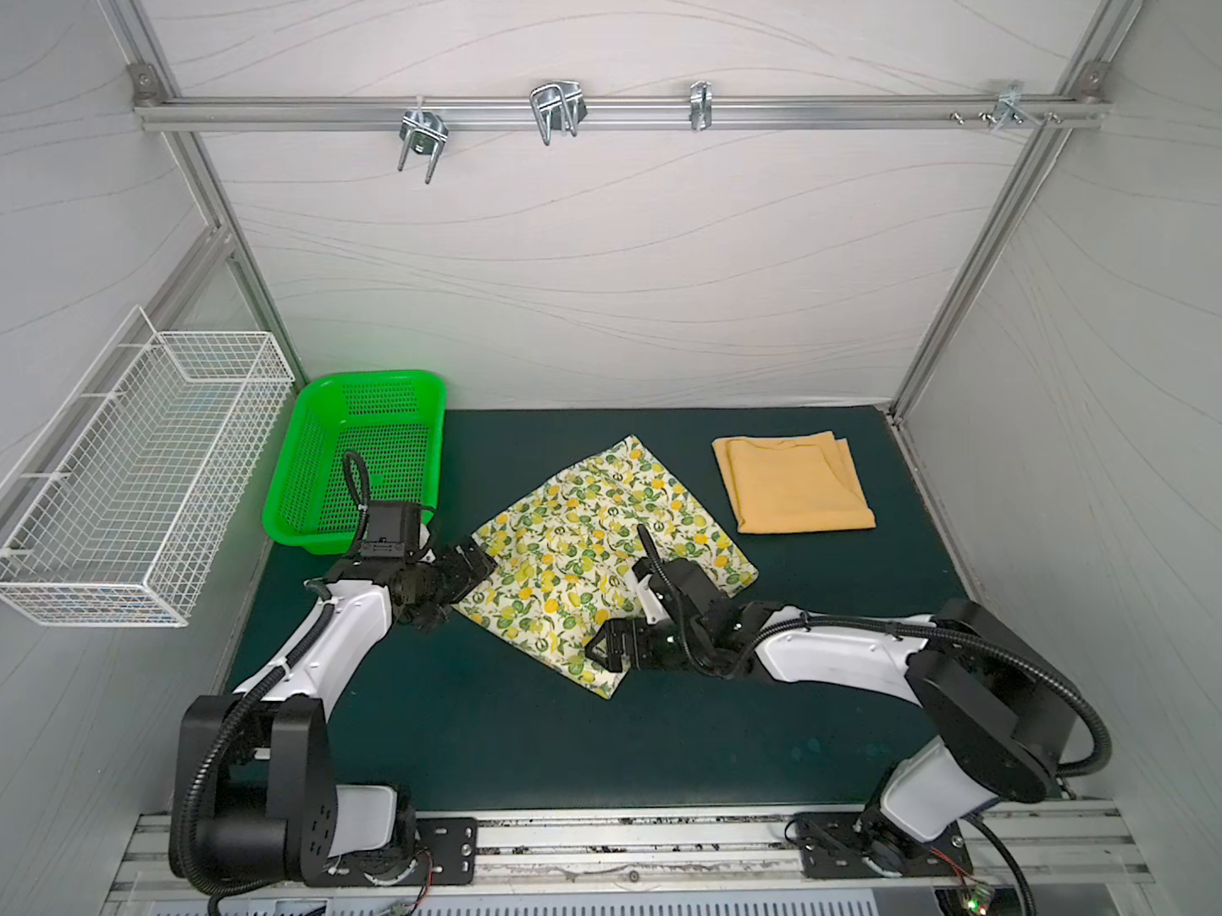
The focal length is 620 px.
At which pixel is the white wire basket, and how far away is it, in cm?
(111, 514), 69.0 cm
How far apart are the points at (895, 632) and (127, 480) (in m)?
0.826
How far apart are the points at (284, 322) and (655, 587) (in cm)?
82.5
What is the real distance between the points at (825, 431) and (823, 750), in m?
0.580
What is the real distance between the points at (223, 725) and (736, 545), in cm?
77.8
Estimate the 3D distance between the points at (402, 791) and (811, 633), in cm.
47.0
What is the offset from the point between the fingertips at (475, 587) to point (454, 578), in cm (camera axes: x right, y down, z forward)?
-1.0, -3.0, -10.0
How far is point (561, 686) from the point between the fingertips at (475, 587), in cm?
18.9
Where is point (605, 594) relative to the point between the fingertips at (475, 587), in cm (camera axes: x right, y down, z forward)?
19.0, 2.4, 6.3
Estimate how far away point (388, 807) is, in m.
0.642
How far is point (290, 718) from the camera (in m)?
0.430
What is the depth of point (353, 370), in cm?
121.7
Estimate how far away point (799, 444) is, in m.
1.159
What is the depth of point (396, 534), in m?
0.704
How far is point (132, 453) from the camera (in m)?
0.734
